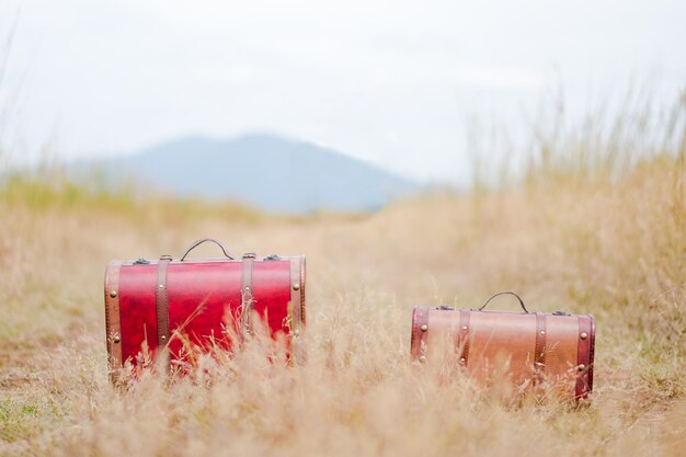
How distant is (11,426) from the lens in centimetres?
282

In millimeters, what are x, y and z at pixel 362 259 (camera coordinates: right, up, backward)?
(230, -367, -9438)

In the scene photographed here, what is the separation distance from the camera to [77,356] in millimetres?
3297

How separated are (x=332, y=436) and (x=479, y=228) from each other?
20.6ft

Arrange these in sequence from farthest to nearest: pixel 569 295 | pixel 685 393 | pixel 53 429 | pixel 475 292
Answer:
pixel 475 292
pixel 569 295
pixel 685 393
pixel 53 429

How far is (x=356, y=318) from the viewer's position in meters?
3.35

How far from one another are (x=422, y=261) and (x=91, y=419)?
6.51 metres

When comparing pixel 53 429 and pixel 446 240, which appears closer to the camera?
pixel 53 429

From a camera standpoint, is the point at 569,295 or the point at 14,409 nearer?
the point at 14,409

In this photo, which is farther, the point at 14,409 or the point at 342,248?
the point at 342,248

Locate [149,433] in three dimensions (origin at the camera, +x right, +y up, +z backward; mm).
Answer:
(-529, -561, -2156)

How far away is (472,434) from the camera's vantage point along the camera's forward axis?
7.16 feet

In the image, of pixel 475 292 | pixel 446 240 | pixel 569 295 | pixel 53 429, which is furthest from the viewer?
pixel 446 240

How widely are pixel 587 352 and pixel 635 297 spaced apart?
1357 millimetres

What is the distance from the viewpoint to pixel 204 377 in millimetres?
2980

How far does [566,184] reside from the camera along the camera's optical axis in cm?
654

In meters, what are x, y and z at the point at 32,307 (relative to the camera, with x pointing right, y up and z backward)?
(-2.09, -0.53, -5.29)

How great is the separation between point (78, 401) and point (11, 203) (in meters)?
4.34

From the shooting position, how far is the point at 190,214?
1270 cm

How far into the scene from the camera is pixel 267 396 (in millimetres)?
2338

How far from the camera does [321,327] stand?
3.48m

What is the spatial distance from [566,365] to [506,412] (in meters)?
0.54

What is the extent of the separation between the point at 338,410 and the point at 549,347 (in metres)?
1.27
